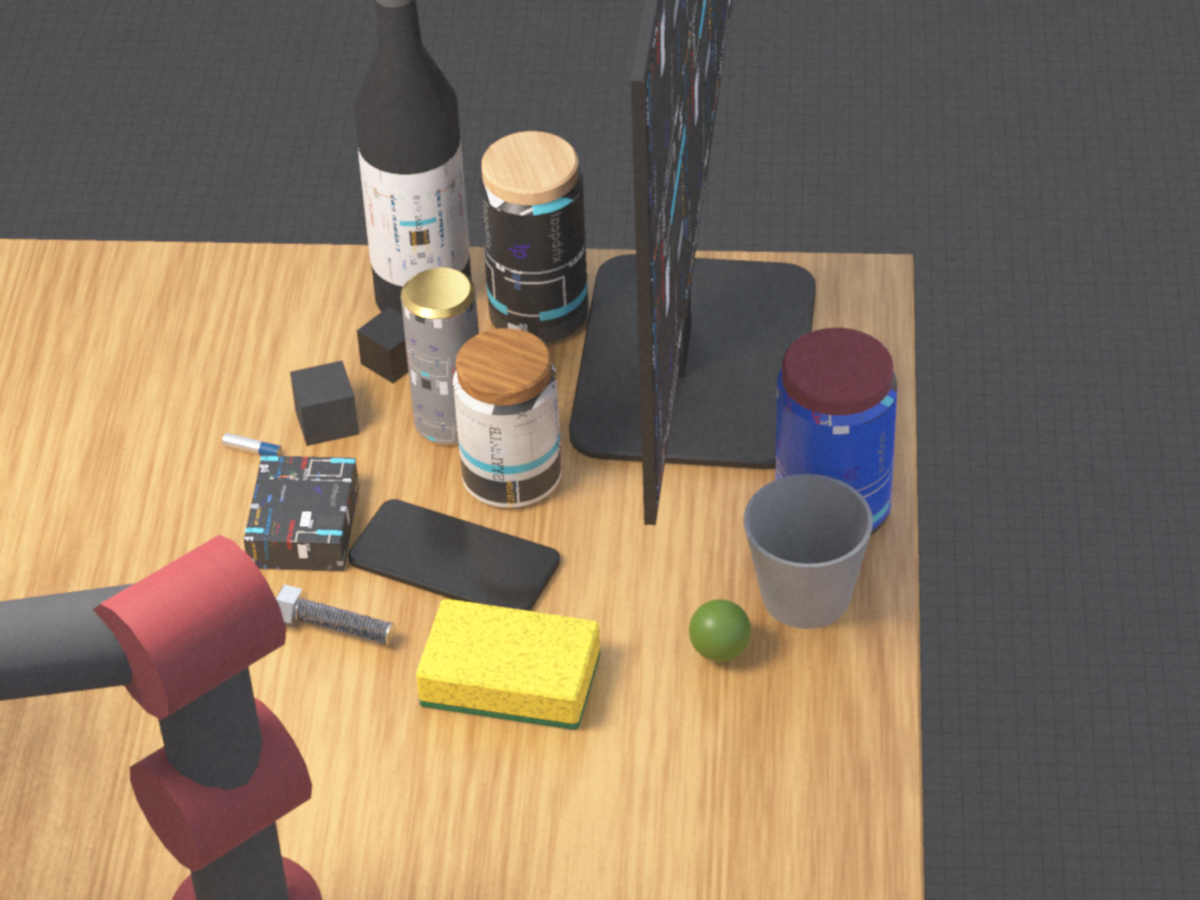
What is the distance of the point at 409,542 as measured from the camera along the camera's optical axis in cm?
218.3

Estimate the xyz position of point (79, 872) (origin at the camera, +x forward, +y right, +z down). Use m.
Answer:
(1.995, -0.337, 0.274)

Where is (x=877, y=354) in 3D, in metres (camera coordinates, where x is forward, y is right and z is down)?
(2.110, 0.190, -0.065)

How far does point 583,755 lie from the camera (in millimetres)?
2051

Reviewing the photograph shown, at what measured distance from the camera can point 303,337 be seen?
2351 mm

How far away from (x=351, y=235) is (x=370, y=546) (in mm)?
1344

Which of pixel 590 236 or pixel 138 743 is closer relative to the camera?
pixel 138 743

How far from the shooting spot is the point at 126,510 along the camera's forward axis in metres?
2.23

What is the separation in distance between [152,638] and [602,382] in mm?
663

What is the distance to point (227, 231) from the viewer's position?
3.50m

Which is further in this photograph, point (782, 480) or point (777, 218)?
point (777, 218)

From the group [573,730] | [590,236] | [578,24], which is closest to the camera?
[573,730]

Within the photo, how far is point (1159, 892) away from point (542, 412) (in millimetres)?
949

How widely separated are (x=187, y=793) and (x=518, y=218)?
60.9 centimetres

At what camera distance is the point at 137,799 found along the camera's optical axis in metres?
1.85

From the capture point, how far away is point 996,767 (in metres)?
2.91

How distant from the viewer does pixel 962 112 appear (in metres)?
3.61

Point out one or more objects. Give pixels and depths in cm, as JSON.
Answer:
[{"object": "monitor", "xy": [724, 292], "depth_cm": 235.8}, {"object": "bolt", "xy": [331, 616], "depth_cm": 212.3}]
